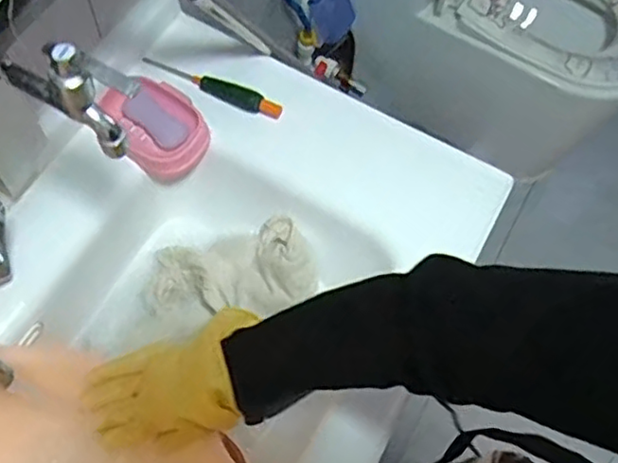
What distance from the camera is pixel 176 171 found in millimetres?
753

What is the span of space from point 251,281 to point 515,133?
101.6 centimetres

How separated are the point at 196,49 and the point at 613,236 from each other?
138.1 cm

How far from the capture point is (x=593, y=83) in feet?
4.305

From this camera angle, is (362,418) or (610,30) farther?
(610,30)

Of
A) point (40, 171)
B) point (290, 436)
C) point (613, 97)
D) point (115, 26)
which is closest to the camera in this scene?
point (290, 436)

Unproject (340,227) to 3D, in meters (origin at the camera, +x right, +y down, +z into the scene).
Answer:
(0.036, -0.004, 0.763)

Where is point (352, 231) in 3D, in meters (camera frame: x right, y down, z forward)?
(0.050, 0.000, 0.755)

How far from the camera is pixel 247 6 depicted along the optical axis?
1.222 m

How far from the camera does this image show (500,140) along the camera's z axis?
64.99 inches

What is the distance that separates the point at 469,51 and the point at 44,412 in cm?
109.5

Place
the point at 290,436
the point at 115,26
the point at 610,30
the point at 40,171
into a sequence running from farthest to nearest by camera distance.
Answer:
the point at 610,30 → the point at 115,26 → the point at 40,171 → the point at 290,436

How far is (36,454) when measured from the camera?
0.640 m

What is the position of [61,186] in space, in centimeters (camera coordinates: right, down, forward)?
(-28.2, -5.2, 72.9)

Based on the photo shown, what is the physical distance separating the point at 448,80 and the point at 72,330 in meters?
1.066

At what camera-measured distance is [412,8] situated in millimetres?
1376

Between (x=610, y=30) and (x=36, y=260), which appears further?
(x=610, y=30)

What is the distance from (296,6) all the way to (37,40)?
25.20 inches

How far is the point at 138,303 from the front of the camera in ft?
2.643

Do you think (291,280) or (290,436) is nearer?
(290,436)

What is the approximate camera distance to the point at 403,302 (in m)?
0.445

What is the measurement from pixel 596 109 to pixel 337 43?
587 millimetres

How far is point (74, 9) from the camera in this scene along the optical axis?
29.95 inches
